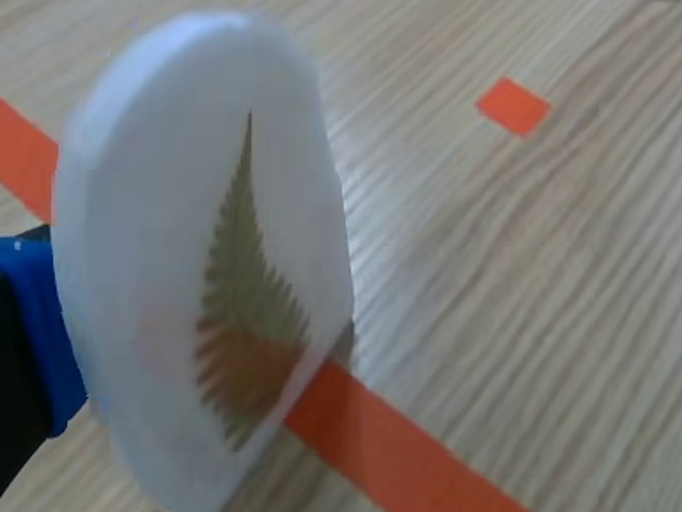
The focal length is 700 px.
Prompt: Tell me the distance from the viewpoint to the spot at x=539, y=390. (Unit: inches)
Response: About 6.7 inches.

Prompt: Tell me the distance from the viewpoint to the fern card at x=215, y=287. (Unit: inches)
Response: About 4.7 inches.

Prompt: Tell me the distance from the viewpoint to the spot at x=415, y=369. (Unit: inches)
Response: About 6.8 inches.

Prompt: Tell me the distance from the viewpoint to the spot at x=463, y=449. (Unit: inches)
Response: About 6.4 inches.

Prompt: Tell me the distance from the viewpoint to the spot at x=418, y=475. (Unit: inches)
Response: About 6.3 inches.

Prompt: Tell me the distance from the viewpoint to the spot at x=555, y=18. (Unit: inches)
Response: About 9.7 inches.

